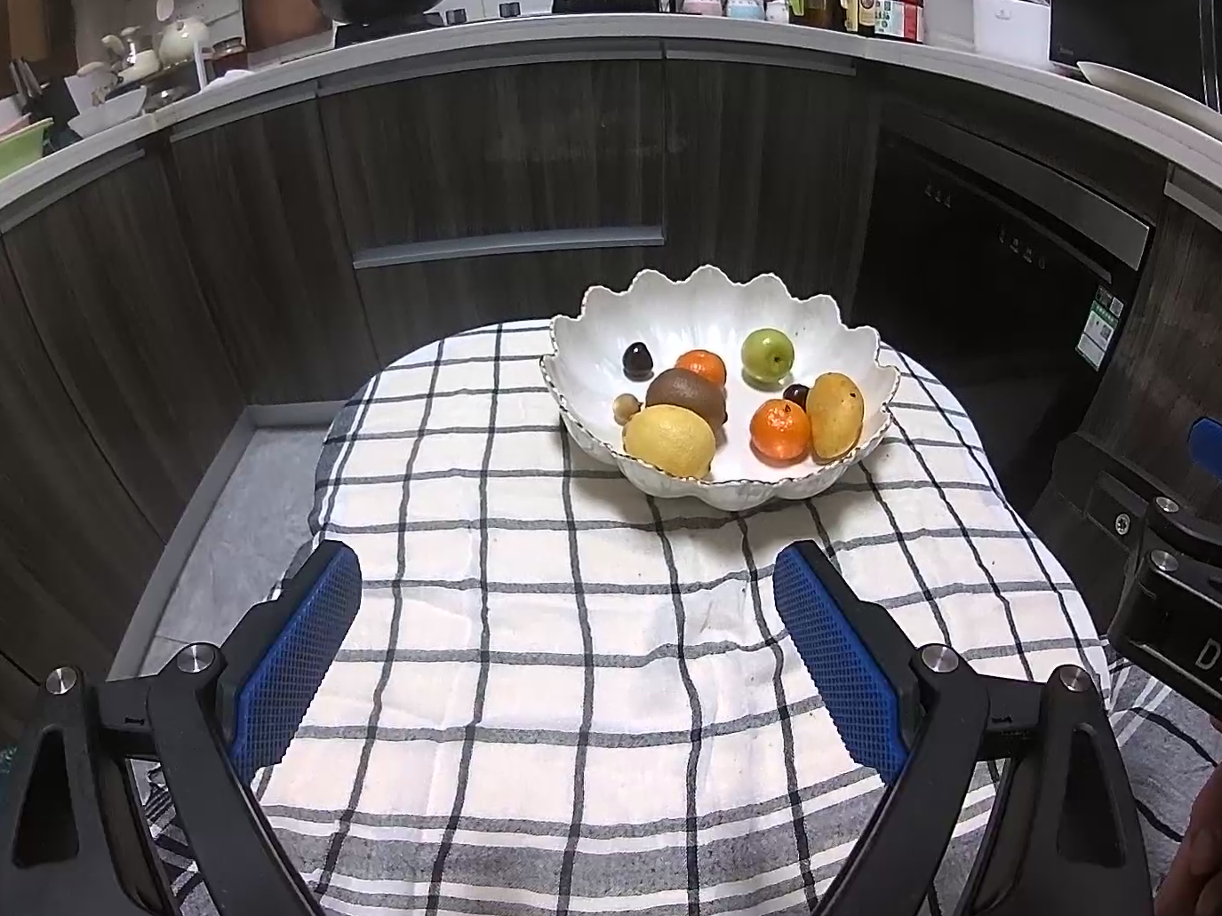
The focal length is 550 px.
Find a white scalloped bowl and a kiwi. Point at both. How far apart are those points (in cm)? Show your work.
White scalloped bowl: pixel (752, 316), depth ≈ 51.3 cm
Kiwi: pixel (687, 396), depth ≈ 39.3 cm
Difference in the image plane ≈ 12.3 cm
Depth difference = 51.3 - 39.3 = 12.0 cm
Total distance = √(difference in the image plane² + depth difference²) = √(12.3² + 12.0²) = 17.2 cm
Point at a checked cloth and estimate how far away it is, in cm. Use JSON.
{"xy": [574, 645], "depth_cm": 29.8}
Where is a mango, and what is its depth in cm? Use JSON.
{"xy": [834, 416], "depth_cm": 36.7}
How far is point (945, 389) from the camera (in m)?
0.459
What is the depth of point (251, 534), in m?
0.970
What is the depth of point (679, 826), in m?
0.202
